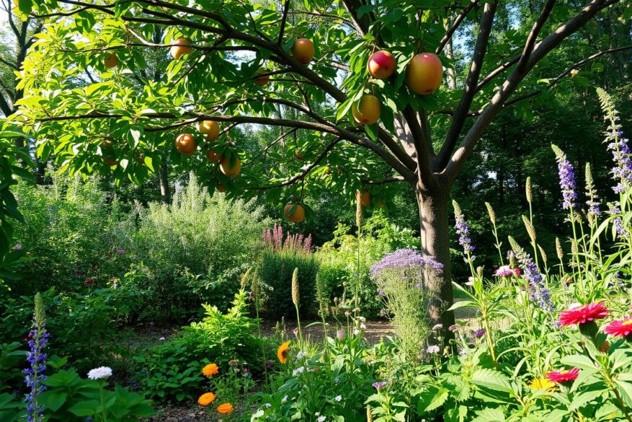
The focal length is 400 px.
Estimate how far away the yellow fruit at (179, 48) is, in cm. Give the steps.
Opposite edges: (170, 53), (189, 42)
Physical span: about 11.9 cm
Span in the image = sqrt((189 - 170)^2 + (53 - 42)^2) = 22 px
Depth = focal length * physical span / span in the image = 400 * 11.9 / 22 = 216.4 cm
